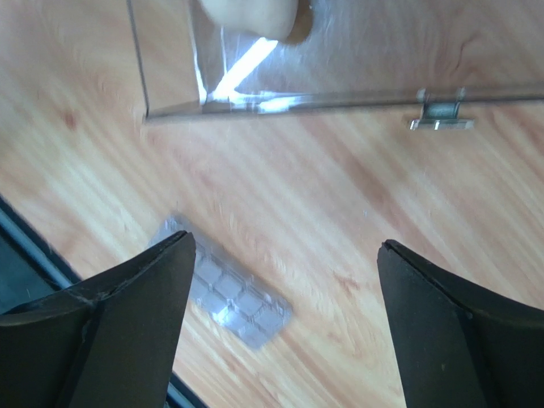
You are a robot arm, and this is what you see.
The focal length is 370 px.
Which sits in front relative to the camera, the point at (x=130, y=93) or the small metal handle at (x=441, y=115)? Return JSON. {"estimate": "small metal handle at (x=441, y=115)"}
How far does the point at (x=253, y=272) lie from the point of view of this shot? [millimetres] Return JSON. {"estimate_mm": 306}
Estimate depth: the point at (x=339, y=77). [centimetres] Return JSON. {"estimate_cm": 24.2}
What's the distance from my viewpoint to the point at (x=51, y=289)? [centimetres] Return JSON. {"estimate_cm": 37.3}
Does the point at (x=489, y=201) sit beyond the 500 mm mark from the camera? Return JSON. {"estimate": false}
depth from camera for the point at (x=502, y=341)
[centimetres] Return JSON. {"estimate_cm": 6.1}
